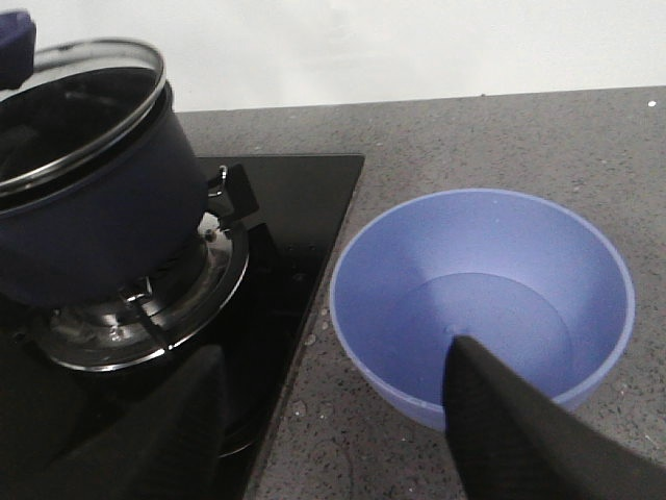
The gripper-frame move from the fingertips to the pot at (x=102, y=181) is 12.4 centimetres to the left, 0.3 centimetres up and 17.2 centimetres forward.
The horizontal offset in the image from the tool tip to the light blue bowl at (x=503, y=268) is 10.8 centimetres to the right.
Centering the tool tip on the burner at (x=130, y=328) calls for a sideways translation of 14.6 centimetres to the left.
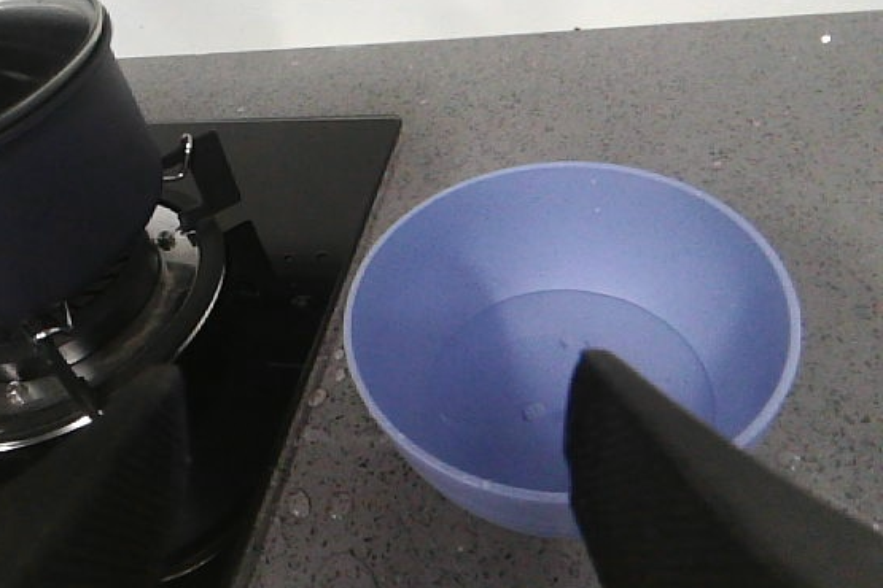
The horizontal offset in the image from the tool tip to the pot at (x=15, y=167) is 13.1 centimetres to the left.
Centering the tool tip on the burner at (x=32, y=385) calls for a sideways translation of 15.8 centimetres to the left.
